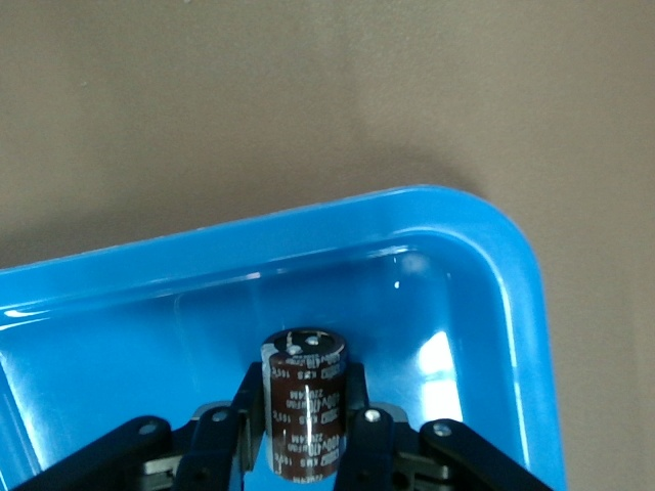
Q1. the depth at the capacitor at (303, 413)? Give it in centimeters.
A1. 13.0 centimeters from the camera.

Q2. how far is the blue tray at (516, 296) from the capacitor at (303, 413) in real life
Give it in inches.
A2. It comes to 3.0 inches.

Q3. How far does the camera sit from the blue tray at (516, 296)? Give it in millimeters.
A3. 117 millimeters from the camera.

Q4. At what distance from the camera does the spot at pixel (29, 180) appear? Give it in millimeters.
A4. It's roughly 158 millimeters from the lens.

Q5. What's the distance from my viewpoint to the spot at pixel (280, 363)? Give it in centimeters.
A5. It's about 12.8 centimeters away.

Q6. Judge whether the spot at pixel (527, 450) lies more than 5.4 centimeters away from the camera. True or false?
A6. true

